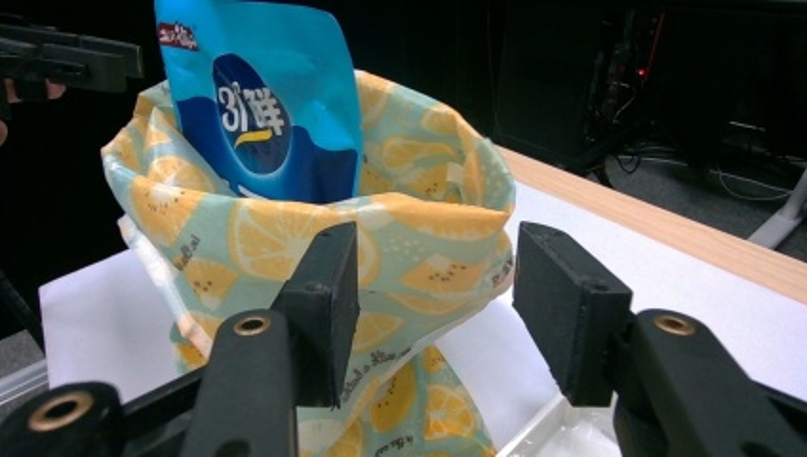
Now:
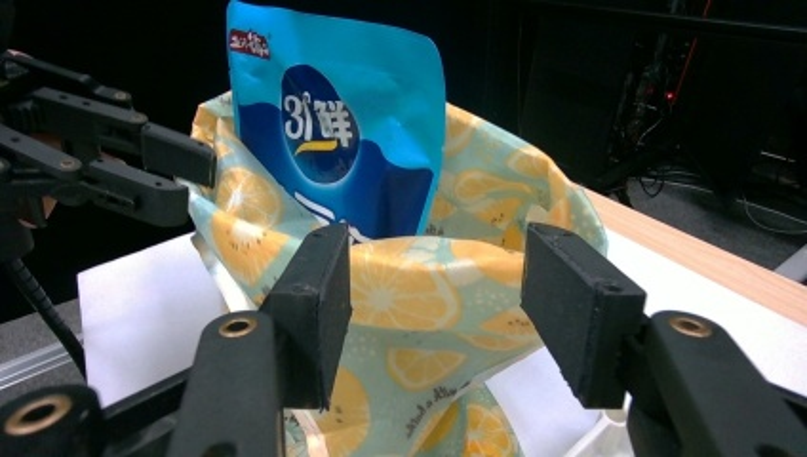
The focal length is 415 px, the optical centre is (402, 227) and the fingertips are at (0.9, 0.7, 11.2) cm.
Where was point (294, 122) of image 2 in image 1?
[230, 114]
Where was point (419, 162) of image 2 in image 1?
[345, 143]
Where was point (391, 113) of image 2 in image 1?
[314, 96]
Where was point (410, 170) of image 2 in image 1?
[337, 152]
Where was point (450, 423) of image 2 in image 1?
[409, 403]
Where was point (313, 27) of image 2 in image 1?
[231, 14]
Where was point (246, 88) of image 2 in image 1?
[181, 83]
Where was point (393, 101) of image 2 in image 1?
[313, 84]
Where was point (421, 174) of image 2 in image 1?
[348, 155]
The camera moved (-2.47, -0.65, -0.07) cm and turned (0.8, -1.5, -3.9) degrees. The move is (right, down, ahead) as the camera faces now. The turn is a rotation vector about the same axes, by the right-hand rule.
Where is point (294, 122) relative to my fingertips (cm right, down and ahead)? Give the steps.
In image 1: (230, 114)
Lens distortion: small
Without the rotation = (230, 114) rotated by (-0.8, 1.5, 3.9) degrees = (251, 110)
Parallax in x = 251 − 294 = -43 px
Pixels from centre = 251 − 402 = -151 px
Depth = (focal length × move right − pixels from centre × move ahead) / parallax = (415 × (-2.47) − (-151) × (-0.07)) / (-43) = (-1025.05 − 10.57) / (-43) = -1035.62 / (-43) = 24.1 cm
Right of the camera = (x − centre x) × depth / focal length = (294 − 402) × 24.1 / 415 = -6.3 cm
Down from the camera = (y − centre y) × depth / focal length = (122 − 227) × 24.1 / 415 = -6.1 cm
From the fingertips = (right, down, depth) − fingertips = (-6.3, -6.1, 24.1) − (0.9, 0.7, 11.2) = (-7.2, -6.8, 12.9) cm
Would the fingertips close on that exact spot? no
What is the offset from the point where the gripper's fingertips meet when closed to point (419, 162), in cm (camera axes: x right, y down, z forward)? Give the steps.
In image 1: (345, 143)
Lens distortion: small
Without the rotation = (345, 143) rotated by (-0.8, 1.5, 3.9) degrees = (362, 146)
Parallax in x = 362 − 419 = -57 px
Pixels from centre = 362 − 402 = -40 px
Depth = (focal length × move right − pixels from centre × move ahead) / parallax = (415 × (-2.47) − (-40) × (-0.07)) / (-57) = (-1025.05 − 2.8) / (-57) = -1027.85 / (-57) = 18.0 cm
Right of the camera = (x − centre x) × depth / focal length = (419 − 402) × 18.0 / 415 = 0.7 cm
Down from the camera = (y − centre y) × depth / focal length = (162 − 227) × 18.0 / 415 = -2.8 cm
From the fingertips = (right, down, depth) − fingertips = (0.7, -2.8, 18.0) − (0.9, 0.7, 11.2) = (-0.2, -3.5, 6.8) cm
Would the fingertips close on that exact spot? no
